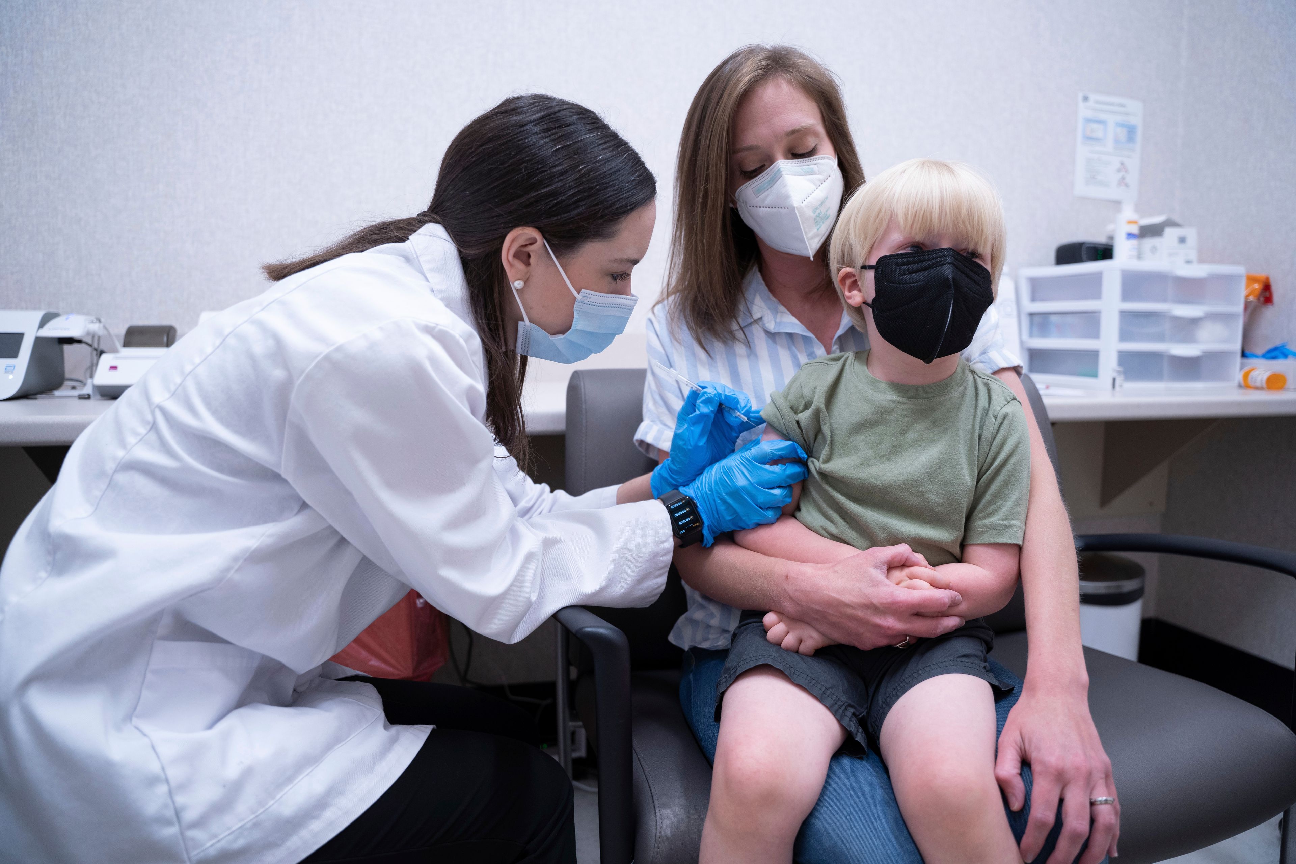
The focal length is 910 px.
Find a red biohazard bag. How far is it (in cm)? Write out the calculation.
Position in the image: (401, 643)
Opposite edges: (334, 662), (446, 624)
Span in the image = sqrt((446 - 334)^2 + (662 - 624)^2) = 118 px
Actual span: about 16.1 cm
Distance from the camera = focal length * actual span / span in the image = 910 * 16.1 / 118 = 124.2 cm
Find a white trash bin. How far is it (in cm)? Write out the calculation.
Position in the image: (1111, 602)
Opposite edges: (1106, 555), (1117, 655)
Span in the image = sqrt((1117 - 1106)^2 + (655 - 555)^2) = 101 px
Actual span: about 16.0 cm
Distance from the camera = focal length * actual span / span in the image = 910 * 16.0 / 101 = 144.2 cm
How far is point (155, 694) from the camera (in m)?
0.691
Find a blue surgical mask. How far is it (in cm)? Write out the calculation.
Position in the image: (583, 324)
Opposite edges: (517, 346), (638, 301)
Span in the image = sqrt((638 - 517)^2 + (346 - 301)^2) = 129 px
Actual span: about 12.9 cm
Distance from the camera = focal length * actual span / span in the image = 910 * 12.9 / 129 = 91.0 cm
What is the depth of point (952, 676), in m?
0.782
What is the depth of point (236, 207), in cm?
140.2
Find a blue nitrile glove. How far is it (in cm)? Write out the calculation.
Position in the image: (745, 487)
Opposite edges: (701, 516), (804, 451)
Span in the image = sqrt((804 - 701)^2 + (516 - 451)^2) = 122 px
Actual span: about 11.8 cm
Distance from the camera = focal length * actual span / span in the image = 910 * 11.8 / 122 = 88.0 cm
